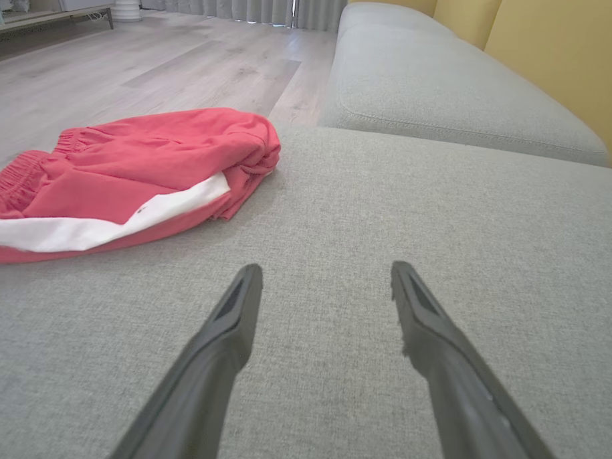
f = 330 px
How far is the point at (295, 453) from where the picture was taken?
approximately 13.8 centimetres
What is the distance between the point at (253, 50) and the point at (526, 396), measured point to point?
approximately 264.6 centimetres
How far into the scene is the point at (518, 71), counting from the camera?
approximately 103.9 centimetres
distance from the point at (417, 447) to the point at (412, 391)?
approximately 2.5 centimetres
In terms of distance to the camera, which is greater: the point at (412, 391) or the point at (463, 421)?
the point at (412, 391)
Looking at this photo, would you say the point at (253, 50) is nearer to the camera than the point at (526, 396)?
no
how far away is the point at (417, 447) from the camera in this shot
approximately 14.0 centimetres
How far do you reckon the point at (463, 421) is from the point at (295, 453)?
approximately 10.9 centimetres
